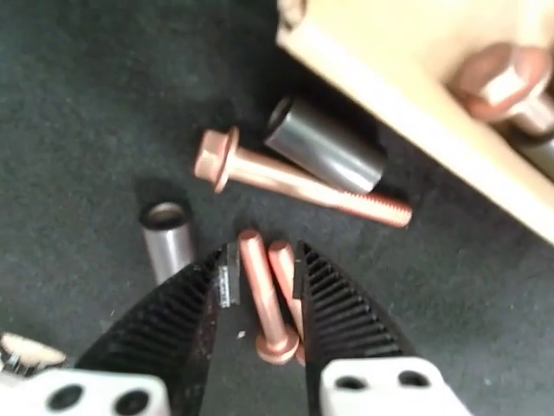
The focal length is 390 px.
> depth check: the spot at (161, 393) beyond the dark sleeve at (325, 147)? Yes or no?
no
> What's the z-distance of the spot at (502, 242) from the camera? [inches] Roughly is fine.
5 in
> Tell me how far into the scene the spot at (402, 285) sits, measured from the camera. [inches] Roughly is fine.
6 in
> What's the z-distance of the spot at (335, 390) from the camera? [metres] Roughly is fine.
0.07 m
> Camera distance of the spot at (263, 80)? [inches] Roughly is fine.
4 in
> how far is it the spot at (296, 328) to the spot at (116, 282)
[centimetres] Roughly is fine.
8 cm
